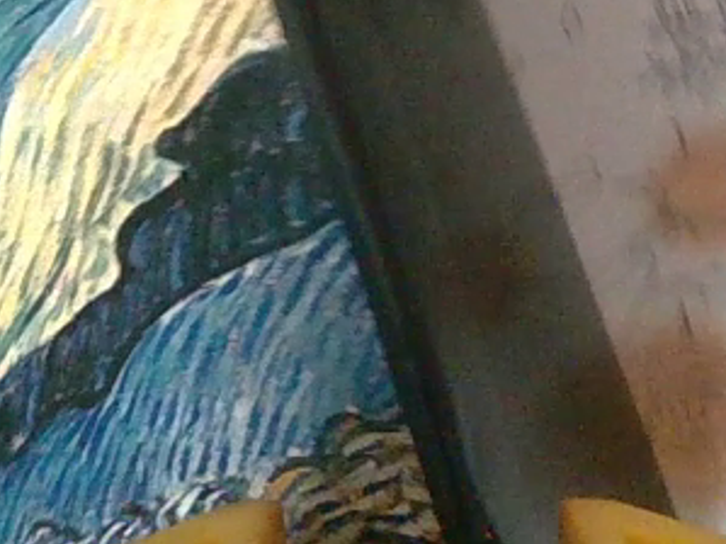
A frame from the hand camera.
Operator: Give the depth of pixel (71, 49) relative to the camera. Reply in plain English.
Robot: About 4.4 inches from the camera.
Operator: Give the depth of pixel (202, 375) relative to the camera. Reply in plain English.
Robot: About 4.1 inches from the camera.
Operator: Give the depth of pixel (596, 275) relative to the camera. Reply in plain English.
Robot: About 6.6 inches from the camera.
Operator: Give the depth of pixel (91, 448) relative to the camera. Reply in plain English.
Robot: About 4.4 inches from the camera.
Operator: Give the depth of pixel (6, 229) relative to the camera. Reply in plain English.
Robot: About 4.6 inches from the camera.
